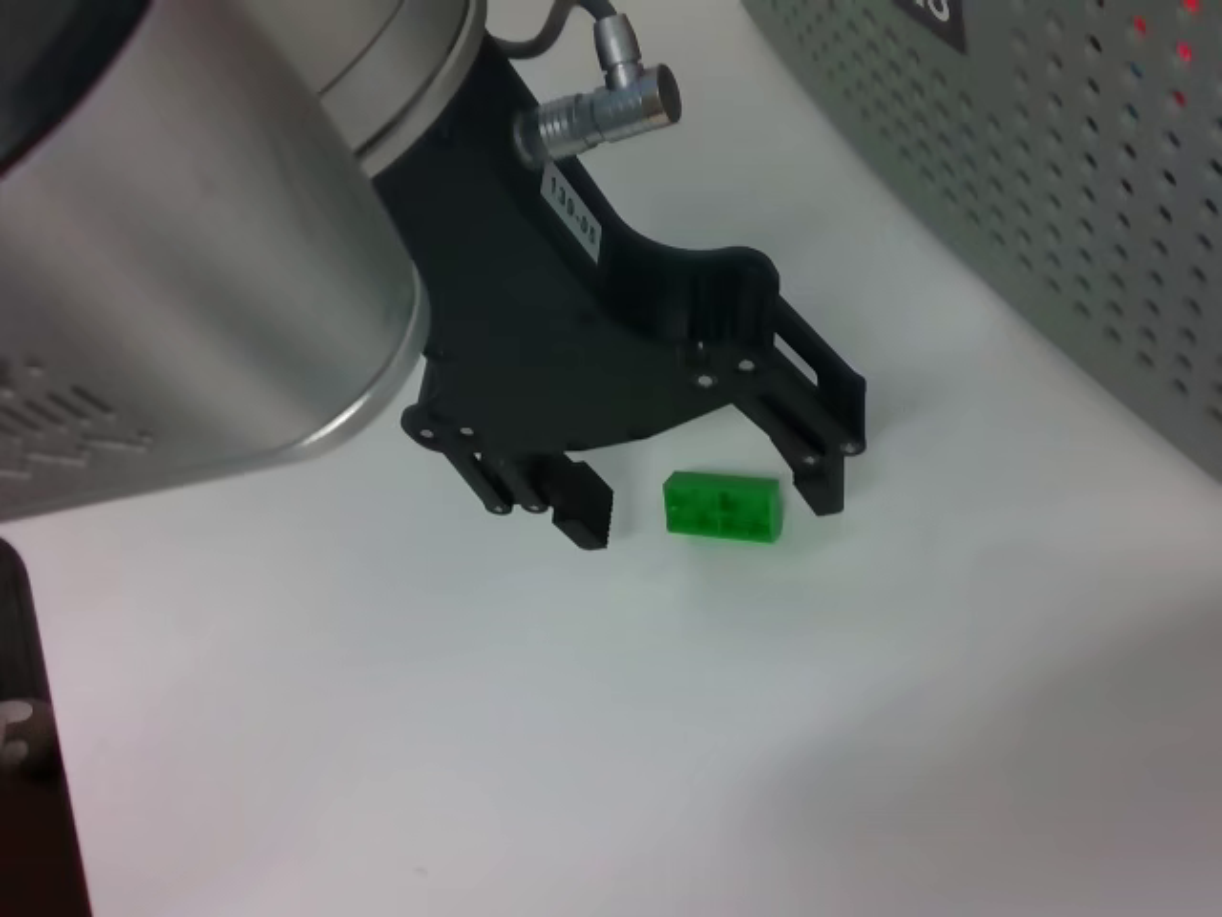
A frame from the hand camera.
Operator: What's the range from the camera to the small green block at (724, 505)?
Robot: Close to 32.1cm.
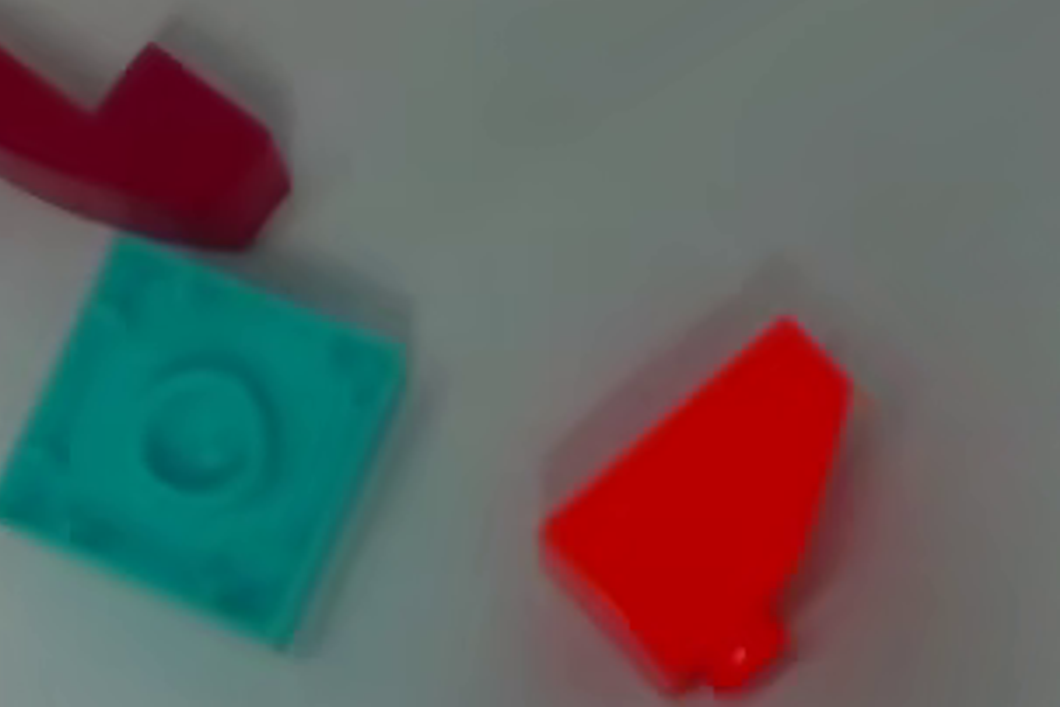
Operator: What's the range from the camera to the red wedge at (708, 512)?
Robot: Close to 19.7cm.
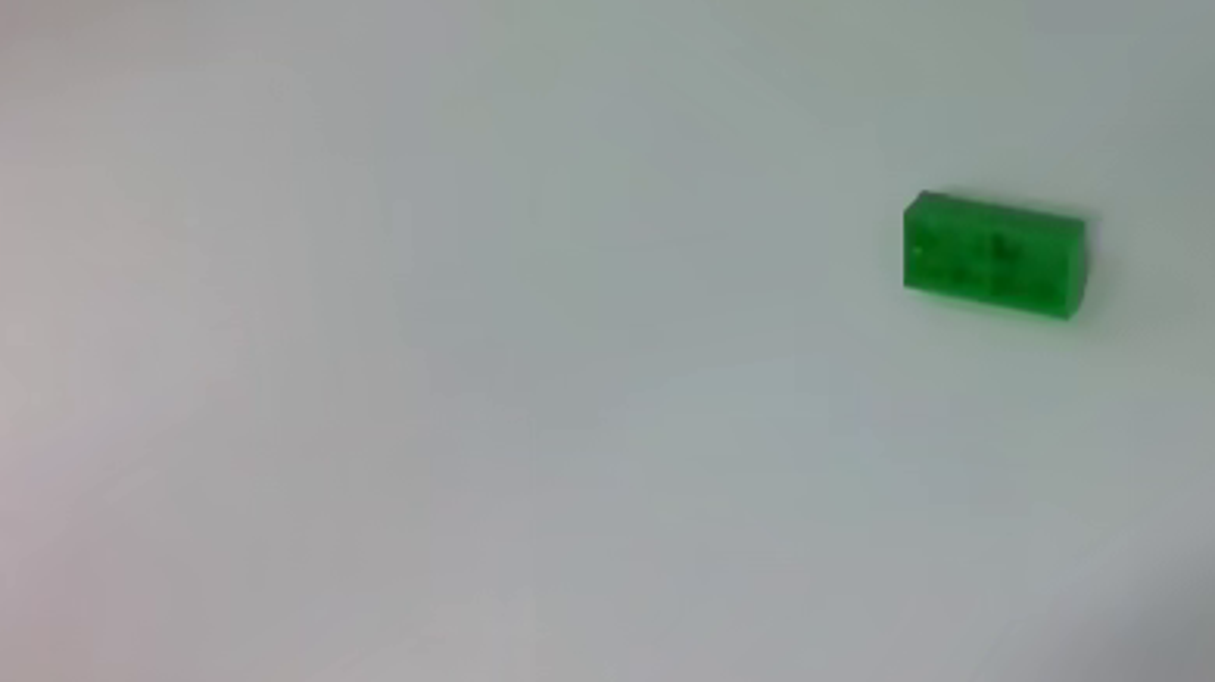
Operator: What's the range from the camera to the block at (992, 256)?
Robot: Close to 33.4cm.
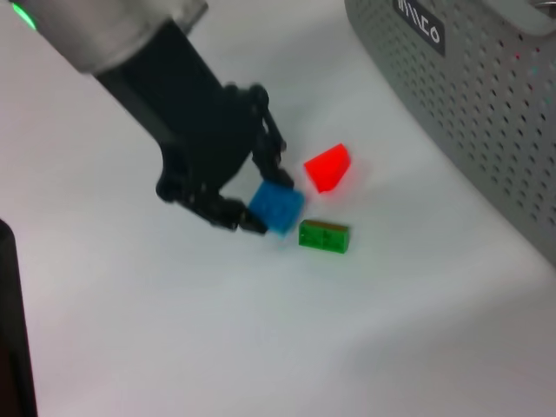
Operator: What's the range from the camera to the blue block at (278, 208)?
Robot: Close to 34.9cm.
